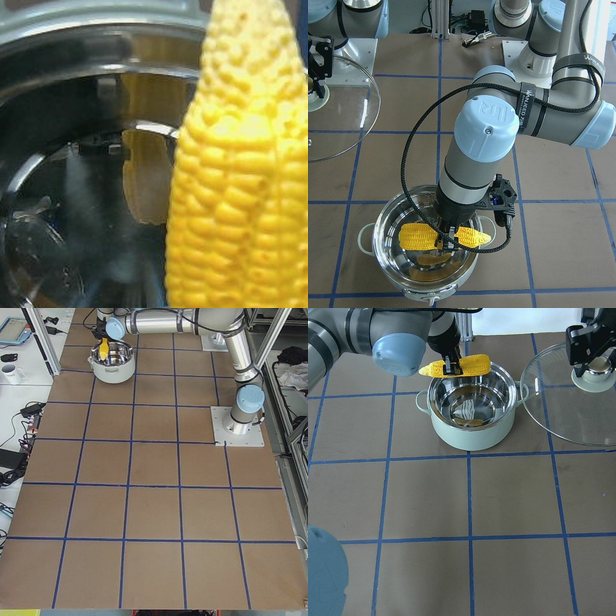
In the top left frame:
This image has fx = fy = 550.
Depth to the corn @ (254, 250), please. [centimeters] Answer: 12 cm
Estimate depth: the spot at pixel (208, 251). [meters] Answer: 0.12 m
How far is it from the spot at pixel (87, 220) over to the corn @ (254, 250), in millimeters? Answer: 187 mm
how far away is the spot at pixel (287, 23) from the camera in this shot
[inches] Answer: 5 in
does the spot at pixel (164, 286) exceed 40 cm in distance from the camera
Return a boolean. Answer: False
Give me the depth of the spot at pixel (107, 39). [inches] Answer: 7 in
